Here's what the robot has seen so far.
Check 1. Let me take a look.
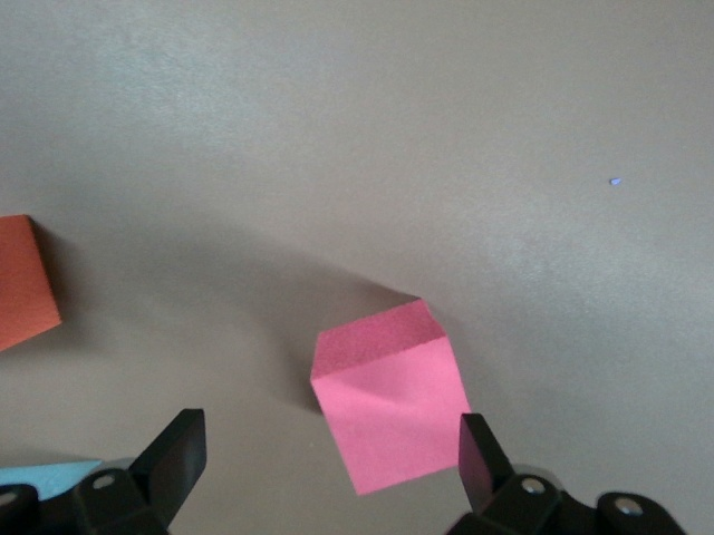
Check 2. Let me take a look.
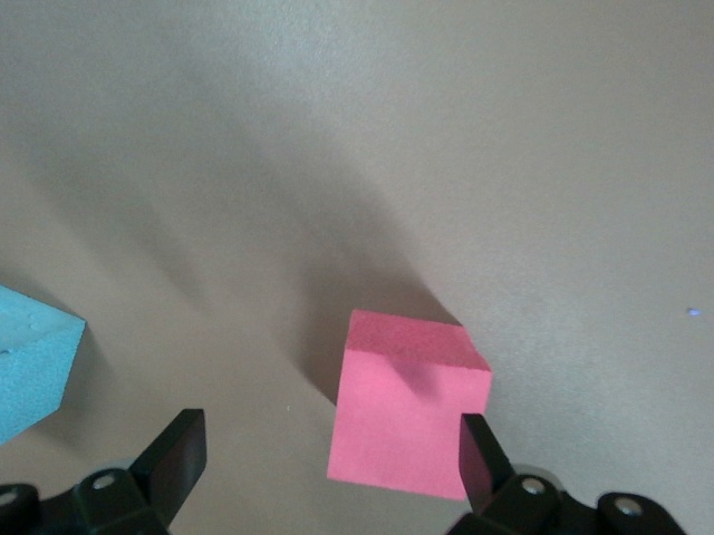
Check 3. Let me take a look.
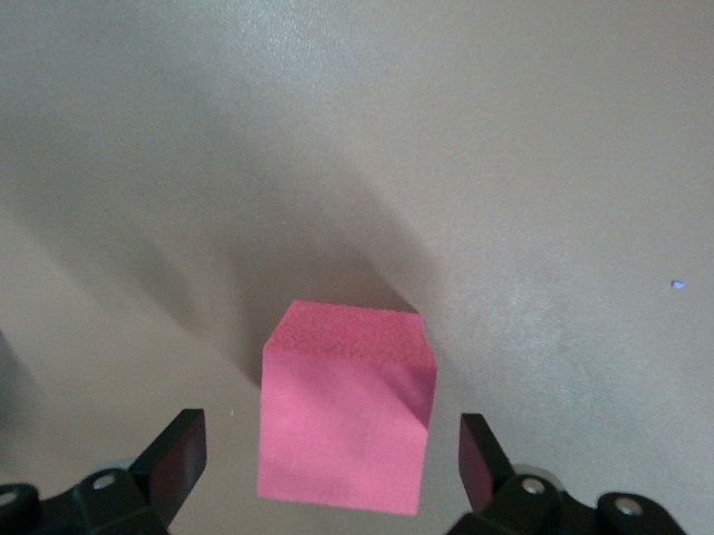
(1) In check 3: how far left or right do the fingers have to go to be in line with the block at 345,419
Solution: 0.5 centimetres right
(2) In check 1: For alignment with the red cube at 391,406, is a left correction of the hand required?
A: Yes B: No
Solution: B
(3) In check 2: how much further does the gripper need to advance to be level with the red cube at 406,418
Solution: 1.0 centimetres
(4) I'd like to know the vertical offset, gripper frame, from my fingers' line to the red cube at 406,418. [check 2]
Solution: 0.2 centimetres up
